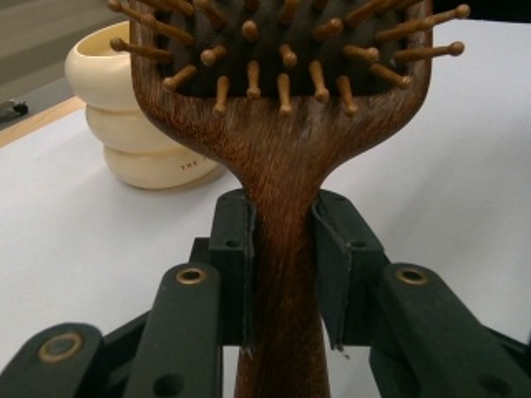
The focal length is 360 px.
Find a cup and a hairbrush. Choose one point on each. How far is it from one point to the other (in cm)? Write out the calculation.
Cup: at (128, 125), depth ~ 23.0 cm
Hairbrush: at (282, 150), depth ~ 8.9 cm
Gap across the image ~ 9.1 cm
Depth gap = 23.0 - 8.9 = 14.1 cm
Straight-line distance = sqrt(gap across the image**2 + depth gap**2) = sqrt(9.1**2 + 14.1**2) = 16.8 cm
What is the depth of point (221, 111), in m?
0.083
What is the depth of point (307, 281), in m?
0.090
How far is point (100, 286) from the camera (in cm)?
21.2
